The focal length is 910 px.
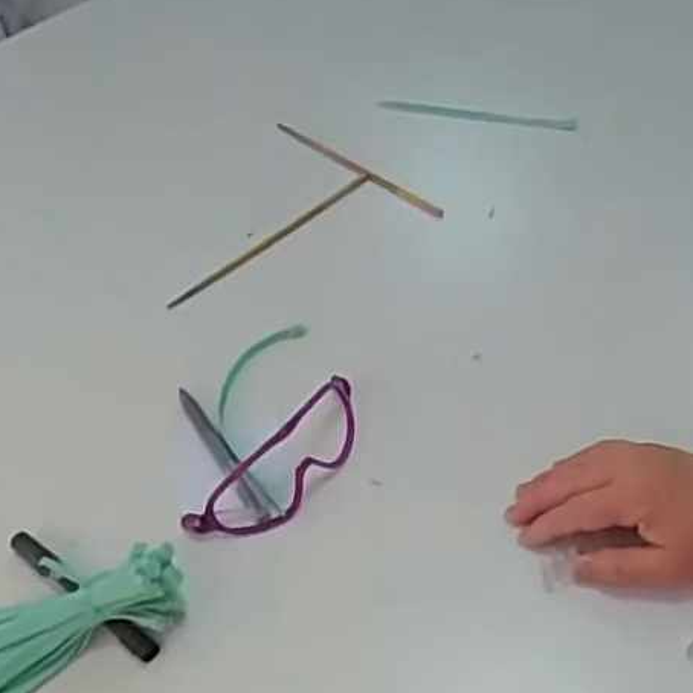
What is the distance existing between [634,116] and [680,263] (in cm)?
21.6

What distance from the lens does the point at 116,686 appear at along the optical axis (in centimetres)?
58.6

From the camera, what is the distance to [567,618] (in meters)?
0.586

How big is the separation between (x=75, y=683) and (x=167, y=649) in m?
0.056

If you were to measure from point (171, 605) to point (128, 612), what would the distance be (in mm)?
26

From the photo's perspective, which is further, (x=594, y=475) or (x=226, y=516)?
(x=226, y=516)

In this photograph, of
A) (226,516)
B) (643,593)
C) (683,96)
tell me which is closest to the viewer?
(643,593)

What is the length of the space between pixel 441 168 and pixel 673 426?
55.4 cm

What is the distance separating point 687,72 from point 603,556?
0.838m

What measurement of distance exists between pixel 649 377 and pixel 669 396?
4.2 centimetres

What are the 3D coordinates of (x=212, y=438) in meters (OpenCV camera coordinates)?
(-0.099, 0.068, 0.694)

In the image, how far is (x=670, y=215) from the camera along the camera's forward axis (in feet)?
3.848

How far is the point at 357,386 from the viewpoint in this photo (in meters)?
0.694

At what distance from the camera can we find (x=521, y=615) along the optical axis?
59.5 cm

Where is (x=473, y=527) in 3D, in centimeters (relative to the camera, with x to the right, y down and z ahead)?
(8.7, 12.3, 63.3)

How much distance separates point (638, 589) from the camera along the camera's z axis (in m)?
0.579

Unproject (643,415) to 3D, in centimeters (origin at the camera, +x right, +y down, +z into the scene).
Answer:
(42.3, 9.9, 129.5)

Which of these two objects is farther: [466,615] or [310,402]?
[310,402]

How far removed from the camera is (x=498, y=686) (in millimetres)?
580

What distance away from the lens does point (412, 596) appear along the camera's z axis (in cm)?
60.7

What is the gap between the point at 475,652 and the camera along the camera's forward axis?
0.590m

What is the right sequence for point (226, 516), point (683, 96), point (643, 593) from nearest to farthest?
point (643, 593)
point (226, 516)
point (683, 96)

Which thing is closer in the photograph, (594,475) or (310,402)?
(594,475)
